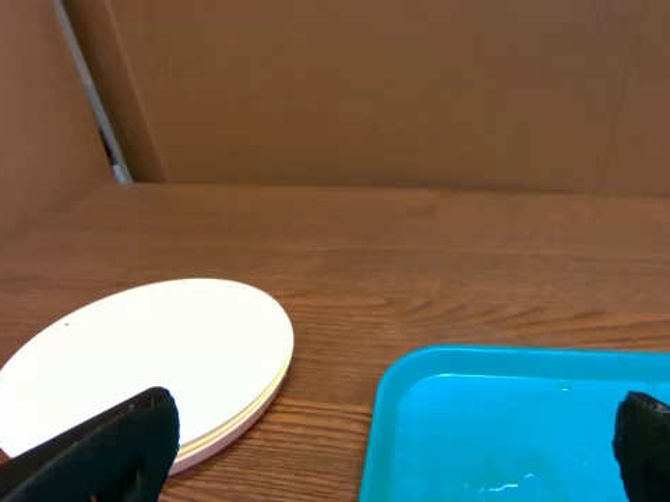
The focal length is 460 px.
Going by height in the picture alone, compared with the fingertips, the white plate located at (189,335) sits higher.
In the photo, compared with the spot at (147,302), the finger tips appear lower.
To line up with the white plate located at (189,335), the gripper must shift left.
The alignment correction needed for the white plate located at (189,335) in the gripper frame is 0.166 m left and 0.145 m down.
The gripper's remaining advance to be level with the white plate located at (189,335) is 0.223 m.
